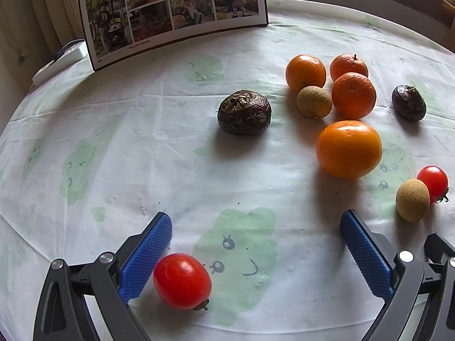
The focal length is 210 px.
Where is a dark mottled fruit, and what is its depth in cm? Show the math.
Location: (244, 112)
Opposite edges: (217, 112), (271, 112)
Size in pixels = 271 - 217 = 54 px
Actual size ~ 3.8 cm
Depth = focal length * actual size / size in pixels = 210 * 3.8 / 54 = 14.8 cm
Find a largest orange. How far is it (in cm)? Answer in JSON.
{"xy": [348, 149], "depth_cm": 10.8}
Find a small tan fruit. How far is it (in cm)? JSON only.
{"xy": [413, 194], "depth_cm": 9.9}
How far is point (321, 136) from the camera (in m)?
0.12
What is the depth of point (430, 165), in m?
0.11
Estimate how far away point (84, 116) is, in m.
0.17
